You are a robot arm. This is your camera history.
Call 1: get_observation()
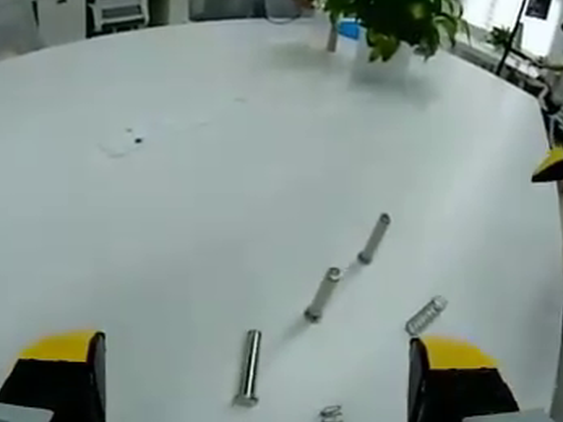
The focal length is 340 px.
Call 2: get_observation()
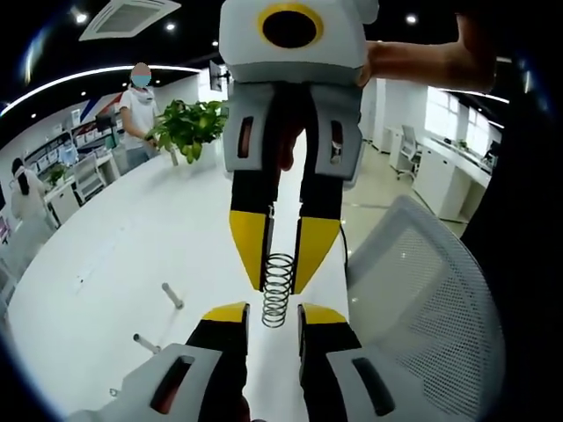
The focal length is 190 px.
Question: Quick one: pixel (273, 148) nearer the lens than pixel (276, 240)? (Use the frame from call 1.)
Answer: no

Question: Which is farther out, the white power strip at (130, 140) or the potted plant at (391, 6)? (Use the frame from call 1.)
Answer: the potted plant

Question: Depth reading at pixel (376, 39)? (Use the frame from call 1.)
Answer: 27.3 inches

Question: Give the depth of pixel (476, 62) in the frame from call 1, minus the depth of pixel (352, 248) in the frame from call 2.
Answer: 51.6 inches

